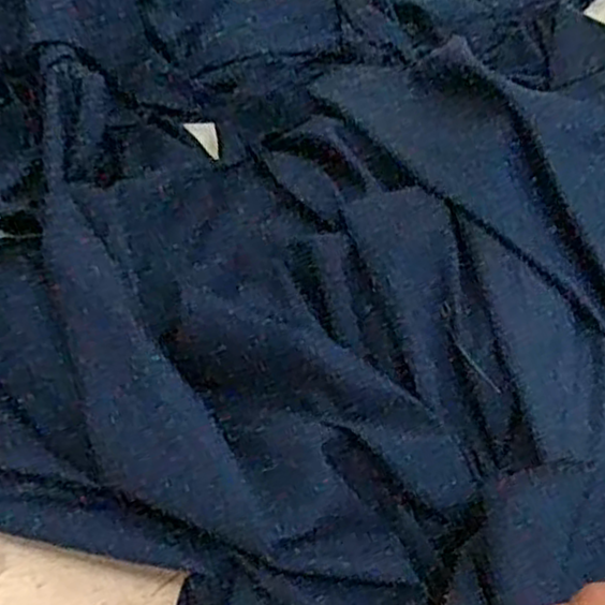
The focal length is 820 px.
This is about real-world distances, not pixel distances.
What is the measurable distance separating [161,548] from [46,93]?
31.1cm

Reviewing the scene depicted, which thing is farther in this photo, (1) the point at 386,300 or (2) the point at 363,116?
(2) the point at 363,116

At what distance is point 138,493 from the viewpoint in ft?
1.346

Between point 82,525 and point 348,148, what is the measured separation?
27.7 centimetres

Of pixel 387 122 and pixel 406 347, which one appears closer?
pixel 406 347

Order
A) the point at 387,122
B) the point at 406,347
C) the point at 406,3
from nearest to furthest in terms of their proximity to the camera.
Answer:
the point at 406,347 → the point at 387,122 → the point at 406,3

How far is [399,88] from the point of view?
578 millimetres

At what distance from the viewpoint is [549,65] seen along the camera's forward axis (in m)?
0.567

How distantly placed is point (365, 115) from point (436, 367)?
0.679 feet

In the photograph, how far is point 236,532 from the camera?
0.388 m

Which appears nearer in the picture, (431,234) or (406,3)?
(431,234)

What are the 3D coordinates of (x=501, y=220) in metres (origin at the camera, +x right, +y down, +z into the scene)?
(0.112, -0.046, 0.457)

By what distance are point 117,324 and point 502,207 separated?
0.221 m

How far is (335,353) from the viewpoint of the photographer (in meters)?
0.437

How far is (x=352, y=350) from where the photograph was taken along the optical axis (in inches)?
17.28

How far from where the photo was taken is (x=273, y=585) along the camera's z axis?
37.8 centimetres

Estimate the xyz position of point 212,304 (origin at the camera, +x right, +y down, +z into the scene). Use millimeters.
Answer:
(-48, 2, 464)

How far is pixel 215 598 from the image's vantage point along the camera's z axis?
15.06 inches

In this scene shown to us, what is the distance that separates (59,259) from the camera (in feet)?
1.596

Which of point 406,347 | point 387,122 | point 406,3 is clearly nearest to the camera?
point 406,347

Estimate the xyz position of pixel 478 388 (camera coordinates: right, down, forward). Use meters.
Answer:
(0.093, 0.046, 0.425)

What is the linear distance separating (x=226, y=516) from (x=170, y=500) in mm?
31

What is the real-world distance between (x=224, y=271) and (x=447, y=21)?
323mm
